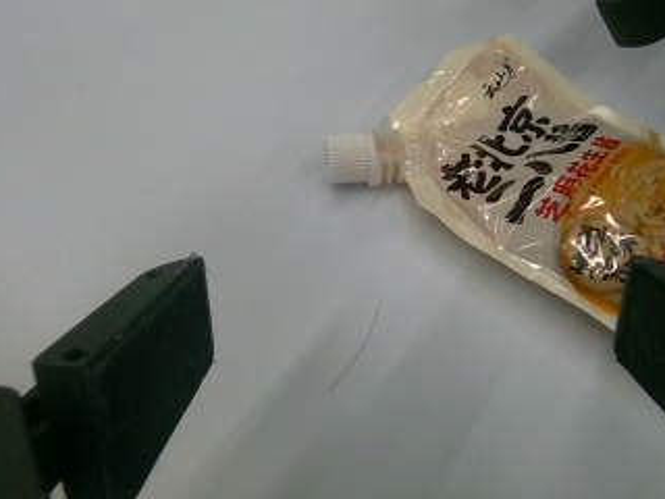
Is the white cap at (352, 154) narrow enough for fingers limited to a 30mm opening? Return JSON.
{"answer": true}

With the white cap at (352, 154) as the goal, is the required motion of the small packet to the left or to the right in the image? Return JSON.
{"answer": "left"}

